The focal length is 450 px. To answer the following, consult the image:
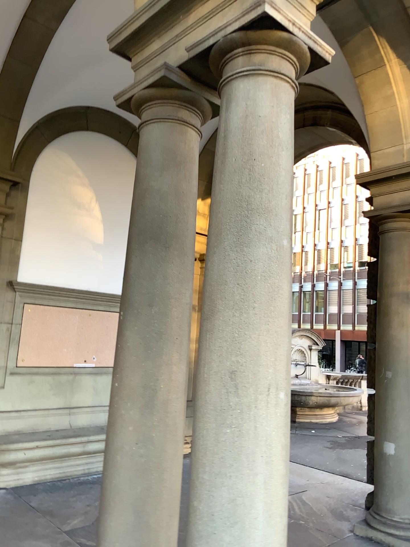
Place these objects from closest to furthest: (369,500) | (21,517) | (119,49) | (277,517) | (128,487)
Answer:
(277,517), (128,487), (119,49), (21,517), (369,500)

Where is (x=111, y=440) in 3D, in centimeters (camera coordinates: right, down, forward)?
(-47, 87, 229)

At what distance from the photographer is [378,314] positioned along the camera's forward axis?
4.60m

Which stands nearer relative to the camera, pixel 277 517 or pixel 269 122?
pixel 277 517

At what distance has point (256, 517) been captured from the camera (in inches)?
67.4

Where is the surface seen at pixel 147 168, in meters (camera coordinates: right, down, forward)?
(-0.31, -0.54, 2.50)

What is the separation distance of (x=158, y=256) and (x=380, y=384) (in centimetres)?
301

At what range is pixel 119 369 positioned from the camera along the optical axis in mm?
2350

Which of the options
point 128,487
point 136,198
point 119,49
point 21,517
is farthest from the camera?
point 21,517

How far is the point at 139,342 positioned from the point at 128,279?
332 mm

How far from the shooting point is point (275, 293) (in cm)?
186

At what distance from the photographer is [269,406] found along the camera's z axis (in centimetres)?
179

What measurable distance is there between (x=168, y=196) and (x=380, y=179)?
9.93 feet

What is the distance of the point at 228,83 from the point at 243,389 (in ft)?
4.46

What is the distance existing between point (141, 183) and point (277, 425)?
1439mm

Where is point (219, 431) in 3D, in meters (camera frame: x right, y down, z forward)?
(0.06, 0.65, 1.78)

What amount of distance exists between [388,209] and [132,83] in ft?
9.93

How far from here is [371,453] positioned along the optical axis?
4410 mm

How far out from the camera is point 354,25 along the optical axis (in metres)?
4.33

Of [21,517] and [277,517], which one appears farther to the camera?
[21,517]

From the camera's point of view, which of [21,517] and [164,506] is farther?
[21,517]

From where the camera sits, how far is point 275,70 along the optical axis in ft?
6.68

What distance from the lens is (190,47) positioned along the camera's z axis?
89.4 inches
